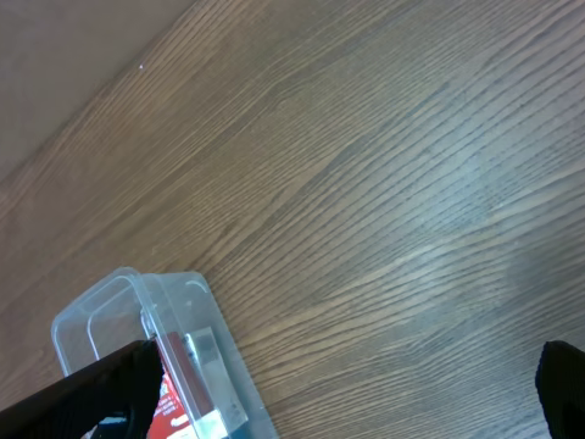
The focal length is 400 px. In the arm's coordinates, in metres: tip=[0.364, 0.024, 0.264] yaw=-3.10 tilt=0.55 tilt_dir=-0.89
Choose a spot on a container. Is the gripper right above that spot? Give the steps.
Container: pixel (207, 392)
Where the gripper would land: (451, 260)
Offset right in the image ≈ -0.216 m
Offset up in the image ≈ -0.128 m
Image right, in the arm's axes = (cos(yaw), sin(yaw)) = (cos(-3.10), sin(-3.10)) = (-0.999, -0.042)
Image up, in the arm's axes = (-sin(yaw), cos(yaw)) = (0.042, -0.999)
Move = offset right × image right + offset up × image up = -0.216 × (-0.999, -0.042) + (-0.128) × (0.042, -0.999) = (0.210, 0.137) m
Target = tip + move = (0.364, 0.024) + (0.210, 0.137) = (0.574, 0.161) m
Distance to move = √(0.210² + 0.137²) = 0.251 m
Lined up (within 0.02 m)? 0.251 ≥ 0.02, so no
